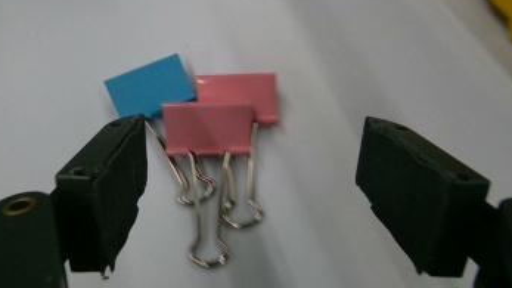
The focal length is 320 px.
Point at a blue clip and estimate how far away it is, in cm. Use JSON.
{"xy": [149, 86], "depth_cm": 16.7}
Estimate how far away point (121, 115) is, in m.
0.17
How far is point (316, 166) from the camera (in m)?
0.17
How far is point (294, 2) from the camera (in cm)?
21.5
